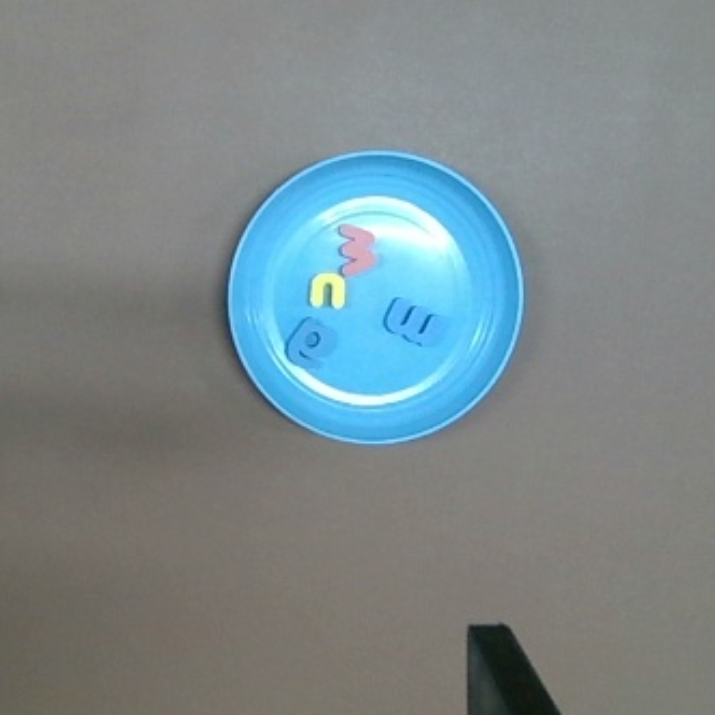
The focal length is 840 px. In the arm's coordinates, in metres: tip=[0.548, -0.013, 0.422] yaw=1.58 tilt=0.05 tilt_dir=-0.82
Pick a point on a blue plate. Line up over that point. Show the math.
Blue plate: at (375, 272)
Going straight down, the gripper lands at: (278, 331)
Gap right in the picture ≈ 0.067 m
Gap up in the picture ≈ 0.039 m
Picture right, in the arm's axes = (cos(yaw), sin(yaw)) = (cos(1.58), sin(1.58)) = (-0.009, 1.000)
Picture up, in the arm's axes = (-sin(yaw), cos(yaw)) = (-1.000, -0.009)
Move = gap right × picture right + gap up × picture up = 0.067 × (-0.009, 1.000) + 0.039 × (-1.000, -0.009) = (-0.040, 0.067) m
New position = tip + move = (0.548, -0.013) + (-0.040, 0.067) = (0.508, 0.054) m
Distance to move = √((-0.040)² + 0.067²) = 0.078 m
Lined up before the move (within 0.02 m)? 0.078 ≥ 0.02, so no
